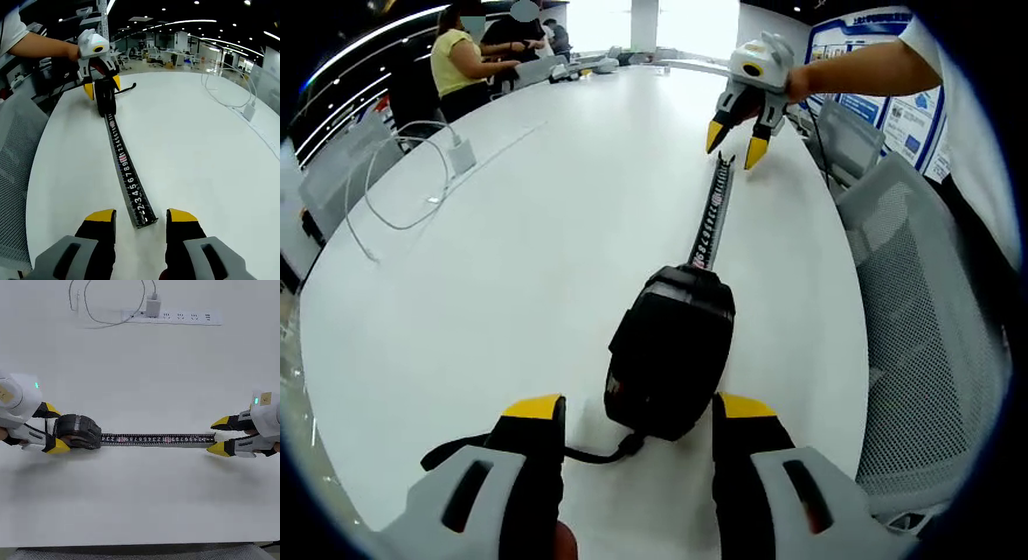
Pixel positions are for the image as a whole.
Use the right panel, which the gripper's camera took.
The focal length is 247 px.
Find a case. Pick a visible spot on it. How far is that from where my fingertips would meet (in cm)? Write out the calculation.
Where the fingertips would meet: pixel (654, 396), depth ≈ 11.6 cm
Case: pixel (670, 357), depth ≈ 8.5 cm
Ahead = object depth - fingertip depth = 8.5 - 11.6 = -3.1 cm
Right of the fingertips ≈ 0.5 cm
Down from the fingertips ≈ -3.2 cm
Distance = √(ahead² + right² + down²) = √((-3.1)² + 0.5² + (-3.2)²) = 4.5 cm
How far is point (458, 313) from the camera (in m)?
0.175
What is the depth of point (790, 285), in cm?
21.2
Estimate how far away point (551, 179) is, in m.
0.292
